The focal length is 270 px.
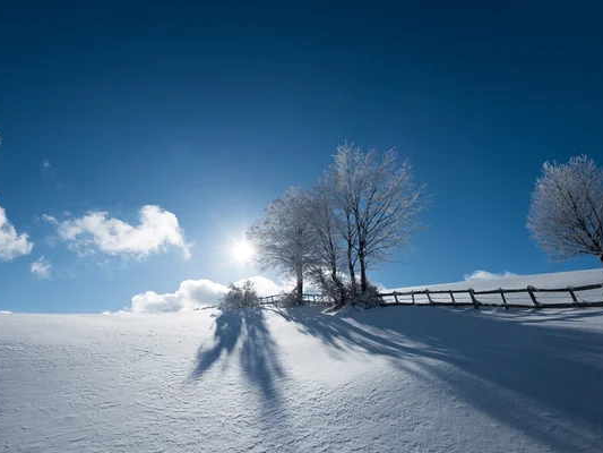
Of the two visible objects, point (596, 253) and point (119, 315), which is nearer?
point (119, 315)

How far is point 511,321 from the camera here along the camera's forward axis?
8762 millimetres

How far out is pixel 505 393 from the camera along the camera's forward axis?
3.88 meters

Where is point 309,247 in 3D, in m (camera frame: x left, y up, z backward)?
(-0.49, -1.54, -18.97)

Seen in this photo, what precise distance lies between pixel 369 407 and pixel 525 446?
1.62 metres

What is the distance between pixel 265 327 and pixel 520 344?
8.24 m

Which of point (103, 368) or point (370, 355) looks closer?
point (103, 368)

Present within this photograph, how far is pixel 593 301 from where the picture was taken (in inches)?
385

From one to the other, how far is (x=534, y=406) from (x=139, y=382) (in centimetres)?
593

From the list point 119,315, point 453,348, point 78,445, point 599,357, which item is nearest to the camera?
point 78,445

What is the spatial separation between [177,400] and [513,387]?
196 inches

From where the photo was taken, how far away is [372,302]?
1492cm

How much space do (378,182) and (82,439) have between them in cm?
1742

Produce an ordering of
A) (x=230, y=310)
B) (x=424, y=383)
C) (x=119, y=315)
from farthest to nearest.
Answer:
(x=230, y=310) > (x=119, y=315) > (x=424, y=383)

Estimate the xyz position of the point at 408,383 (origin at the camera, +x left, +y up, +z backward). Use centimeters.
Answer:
(-163, -241, -415)

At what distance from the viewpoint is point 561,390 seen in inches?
155

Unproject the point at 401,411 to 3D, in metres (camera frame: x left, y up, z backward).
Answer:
(-1.28, -2.42, -3.52)

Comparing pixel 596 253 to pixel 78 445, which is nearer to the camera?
pixel 78 445

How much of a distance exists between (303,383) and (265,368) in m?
1.34

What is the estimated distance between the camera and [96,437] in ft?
9.57

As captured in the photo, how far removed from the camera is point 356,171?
18.1m

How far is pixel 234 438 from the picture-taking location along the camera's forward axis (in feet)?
10.1

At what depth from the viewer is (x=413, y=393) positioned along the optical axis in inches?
153
